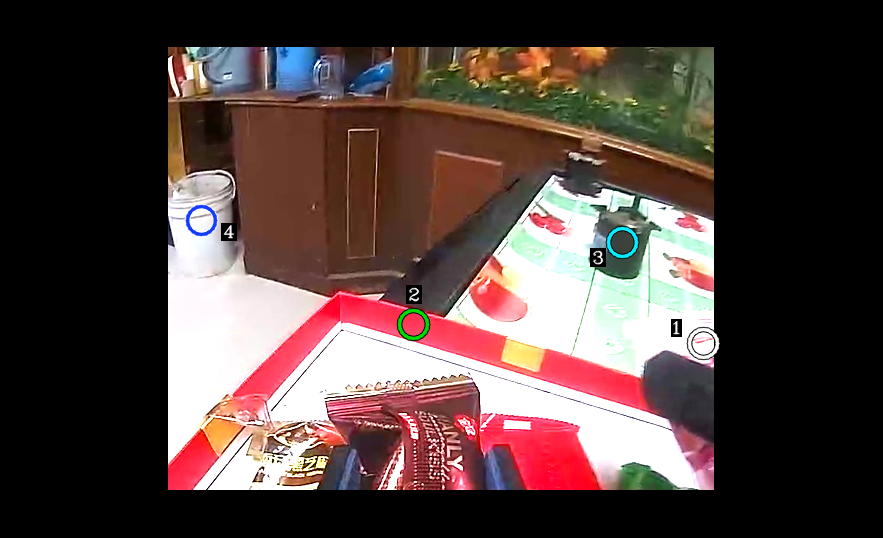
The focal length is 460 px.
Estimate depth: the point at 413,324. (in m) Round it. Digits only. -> 0.3
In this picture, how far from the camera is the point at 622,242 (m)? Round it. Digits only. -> 0.4
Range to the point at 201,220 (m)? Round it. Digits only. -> 1.7
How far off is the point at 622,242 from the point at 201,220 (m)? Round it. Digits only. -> 1.7
